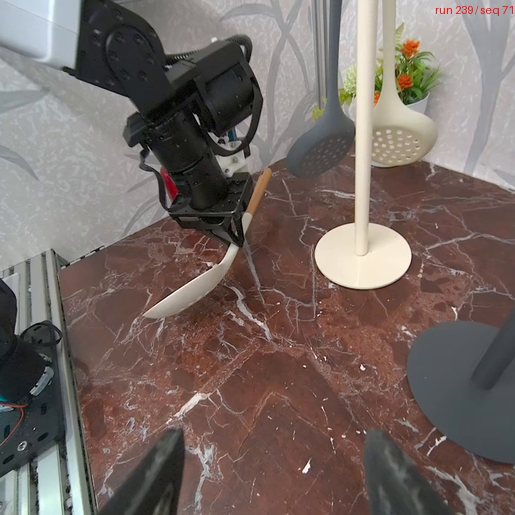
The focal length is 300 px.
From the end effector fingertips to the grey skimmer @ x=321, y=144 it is 14.0 inches.
